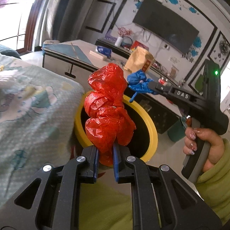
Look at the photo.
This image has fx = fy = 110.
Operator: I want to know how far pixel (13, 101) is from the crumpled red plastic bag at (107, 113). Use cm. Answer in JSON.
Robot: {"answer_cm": 18.0}
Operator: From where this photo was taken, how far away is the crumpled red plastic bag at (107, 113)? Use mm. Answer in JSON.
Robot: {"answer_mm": 118}
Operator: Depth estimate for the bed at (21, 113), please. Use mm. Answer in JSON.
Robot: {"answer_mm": 127}
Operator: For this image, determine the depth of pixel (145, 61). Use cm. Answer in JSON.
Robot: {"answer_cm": 75.9}
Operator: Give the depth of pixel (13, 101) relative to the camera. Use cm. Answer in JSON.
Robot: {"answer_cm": 13.3}
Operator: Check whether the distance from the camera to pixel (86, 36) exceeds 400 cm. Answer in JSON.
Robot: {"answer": false}
